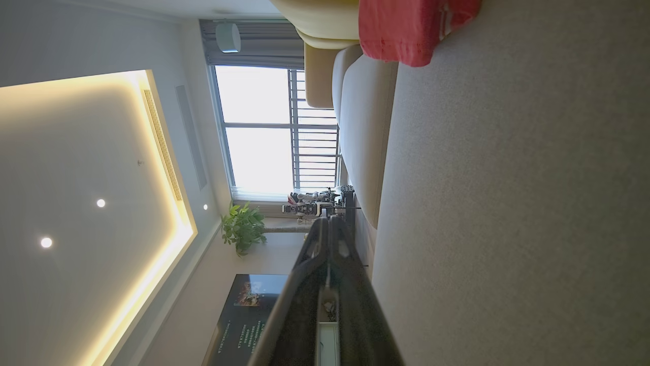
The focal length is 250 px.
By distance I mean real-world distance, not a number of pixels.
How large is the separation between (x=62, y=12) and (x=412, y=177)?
2864 millimetres

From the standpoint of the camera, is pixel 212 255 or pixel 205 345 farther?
pixel 212 255

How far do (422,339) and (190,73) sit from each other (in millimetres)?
4365

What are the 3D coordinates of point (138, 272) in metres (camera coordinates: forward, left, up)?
(2.735, 2.083, -0.762)

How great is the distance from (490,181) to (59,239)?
2787 millimetres

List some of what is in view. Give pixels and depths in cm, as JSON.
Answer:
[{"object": "garment", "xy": [401, 30], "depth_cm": 20.9}]

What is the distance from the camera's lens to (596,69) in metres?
0.102

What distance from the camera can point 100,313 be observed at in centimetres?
221.7

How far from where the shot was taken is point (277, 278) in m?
3.359

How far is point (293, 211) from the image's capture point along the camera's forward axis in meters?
3.404

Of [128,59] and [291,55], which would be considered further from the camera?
[291,55]

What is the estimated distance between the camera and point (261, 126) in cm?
418.2

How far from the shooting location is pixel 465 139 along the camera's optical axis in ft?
0.626

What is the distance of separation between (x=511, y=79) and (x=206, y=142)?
451.3 cm

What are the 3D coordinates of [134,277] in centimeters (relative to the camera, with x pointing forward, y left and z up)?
(265.9, 207.3, -79.7)

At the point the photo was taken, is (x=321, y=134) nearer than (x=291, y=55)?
No

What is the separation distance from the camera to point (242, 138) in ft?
14.113

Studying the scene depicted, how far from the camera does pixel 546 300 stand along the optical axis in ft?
0.435
